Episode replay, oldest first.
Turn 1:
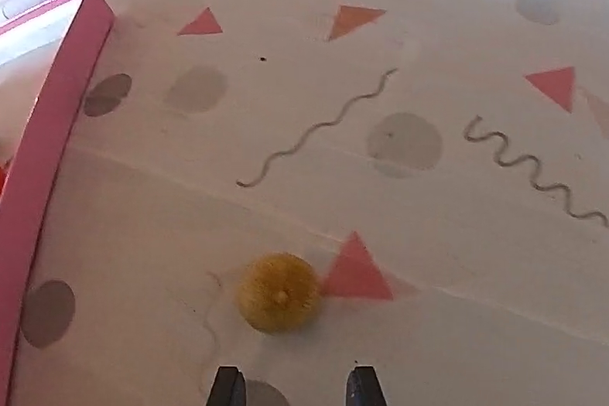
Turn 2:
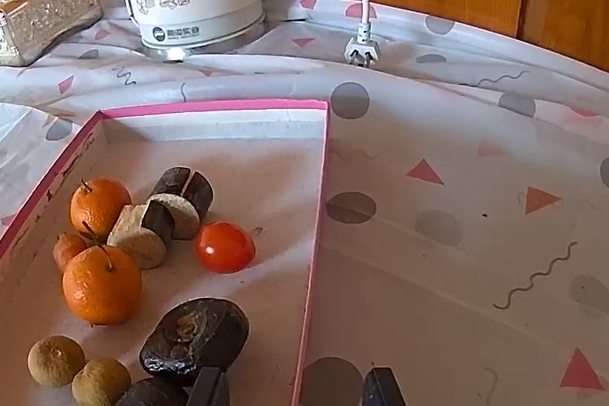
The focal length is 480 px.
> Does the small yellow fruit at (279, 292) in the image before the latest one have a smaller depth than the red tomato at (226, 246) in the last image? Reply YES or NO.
YES
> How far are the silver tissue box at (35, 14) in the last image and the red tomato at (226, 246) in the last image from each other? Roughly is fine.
22 in
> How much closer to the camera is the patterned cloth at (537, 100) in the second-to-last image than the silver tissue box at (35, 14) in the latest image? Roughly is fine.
14 in
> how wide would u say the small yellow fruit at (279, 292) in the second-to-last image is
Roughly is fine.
1 in
